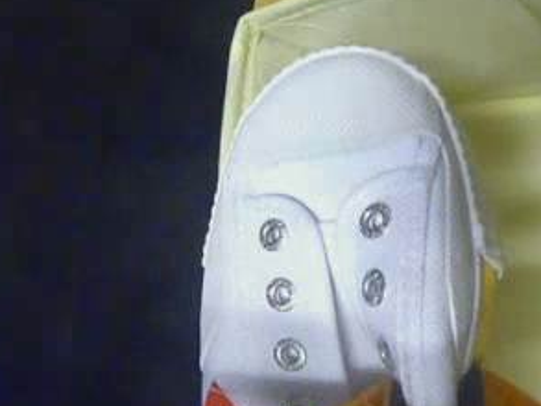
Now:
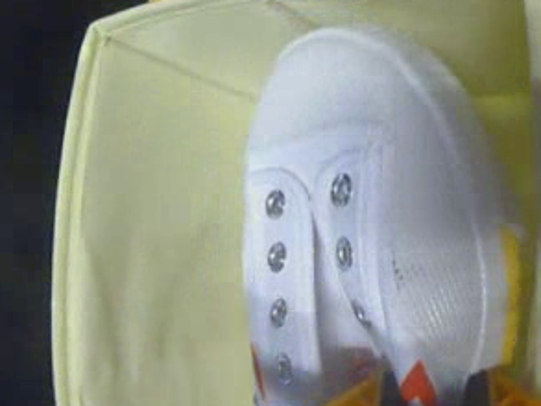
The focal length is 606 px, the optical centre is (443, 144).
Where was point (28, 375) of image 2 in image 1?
[137, 396]
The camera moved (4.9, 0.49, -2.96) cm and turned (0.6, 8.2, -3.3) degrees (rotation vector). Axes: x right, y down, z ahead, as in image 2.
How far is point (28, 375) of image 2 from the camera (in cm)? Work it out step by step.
Same point in image 1: (137, 396)
Lens distortion: too large to triangulate
Depth: about 66.6 cm
